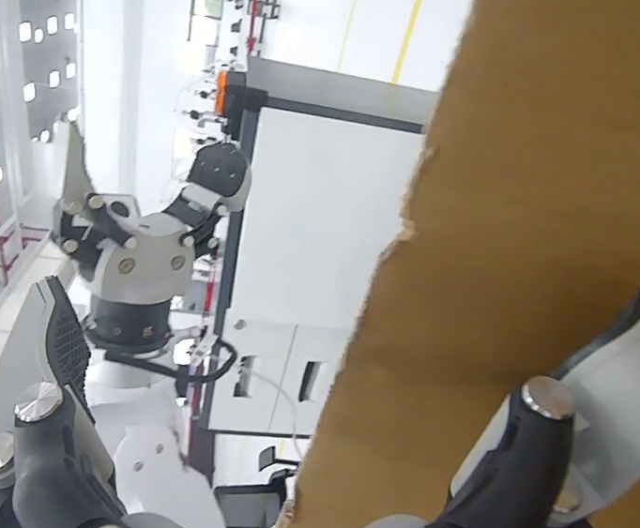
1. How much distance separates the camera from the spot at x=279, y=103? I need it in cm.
around 61.3 centimeters
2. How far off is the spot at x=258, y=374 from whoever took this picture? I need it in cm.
around 84.6 centimeters
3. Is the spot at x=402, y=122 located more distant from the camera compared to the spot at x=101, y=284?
yes
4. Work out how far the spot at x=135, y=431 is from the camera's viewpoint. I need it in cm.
around 32.0 centimeters
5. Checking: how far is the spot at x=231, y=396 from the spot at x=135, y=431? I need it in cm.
around 56.8 centimeters
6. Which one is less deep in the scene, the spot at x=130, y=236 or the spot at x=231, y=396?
the spot at x=130, y=236
